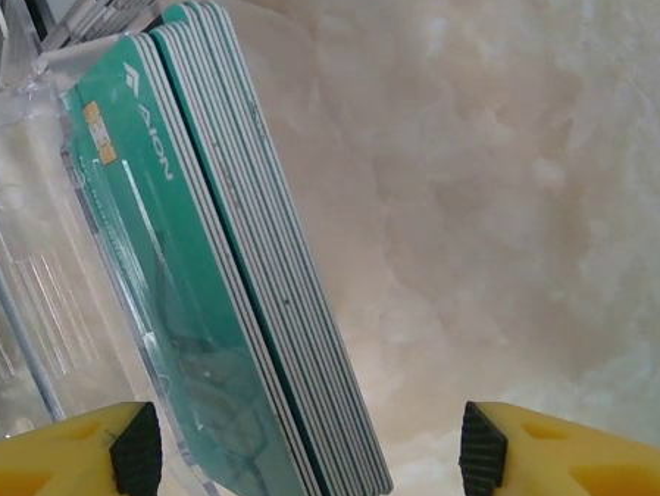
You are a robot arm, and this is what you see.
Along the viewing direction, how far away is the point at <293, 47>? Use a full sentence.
The range from the camera to the point at <293, 47> is 209 mm.
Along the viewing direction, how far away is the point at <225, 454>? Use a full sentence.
The range from the camera to the point at <225, 454> is 115 mm.
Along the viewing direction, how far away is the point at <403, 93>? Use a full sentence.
The range from the camera to the point at <403, 93> is 227 mm.
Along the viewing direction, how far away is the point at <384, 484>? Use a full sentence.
The range from the camera to the point at <384, 484> is 99 mm.
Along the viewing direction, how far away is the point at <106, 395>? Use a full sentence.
The range from the camera to the point at <106, 395> is 195 mm.
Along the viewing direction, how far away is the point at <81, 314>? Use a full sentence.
The range from the camera to the point at <81, 314> is 190 mm.
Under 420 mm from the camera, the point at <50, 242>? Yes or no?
Yes.
